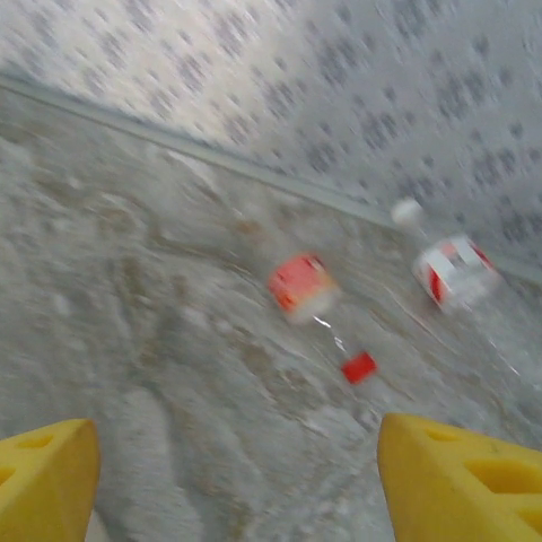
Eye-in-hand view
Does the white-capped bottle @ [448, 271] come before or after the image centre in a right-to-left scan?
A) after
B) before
B) before
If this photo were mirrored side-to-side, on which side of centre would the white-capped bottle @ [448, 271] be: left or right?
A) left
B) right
A) left
